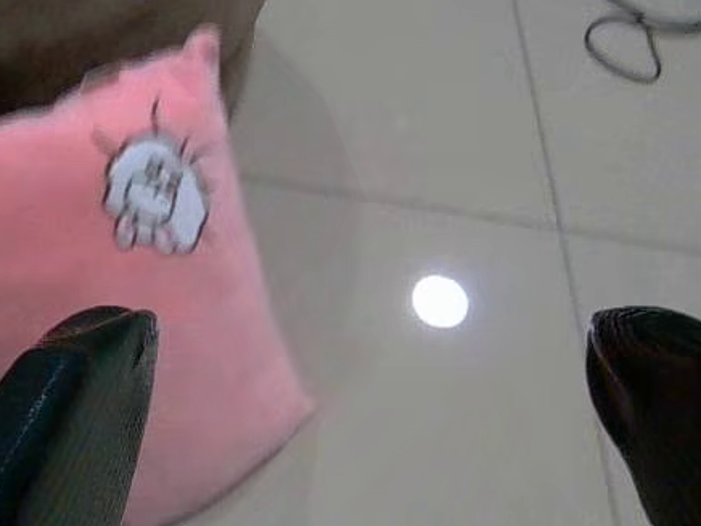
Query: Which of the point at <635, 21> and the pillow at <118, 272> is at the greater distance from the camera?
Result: The point at <635, 21> is deeper.
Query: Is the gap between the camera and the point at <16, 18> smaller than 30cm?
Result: nope
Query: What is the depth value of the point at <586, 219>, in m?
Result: Around 0.909m.
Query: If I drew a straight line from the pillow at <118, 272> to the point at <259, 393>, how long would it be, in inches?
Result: The distance is about 7.2in.
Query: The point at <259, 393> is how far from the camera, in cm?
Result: 55.4cm from the camera.
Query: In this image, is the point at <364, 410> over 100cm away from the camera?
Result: nope
